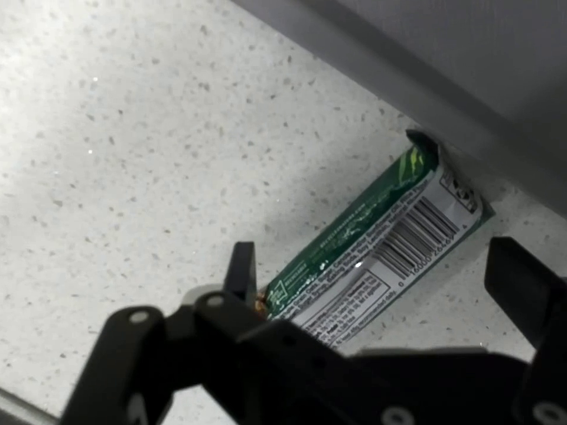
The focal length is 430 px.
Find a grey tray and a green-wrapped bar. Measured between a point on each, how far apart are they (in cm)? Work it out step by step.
Grey tray: pixel (559, 77), depth: about 17.3 cm
Green-wrapped bar: pixel (362, 253), depth: about 17.8 cm
Difference across the image: about 10.6 cm
Depth difference = 17.8 - 17.3 = 0.5 cm
Total distance = sqrt(difference across the image^2 + depth difference^2) = sqrt(10.6^2 + 0.5^2) = 10.6 cm
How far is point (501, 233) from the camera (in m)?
0.204
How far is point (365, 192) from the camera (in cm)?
18.4
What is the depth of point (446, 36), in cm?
16.4
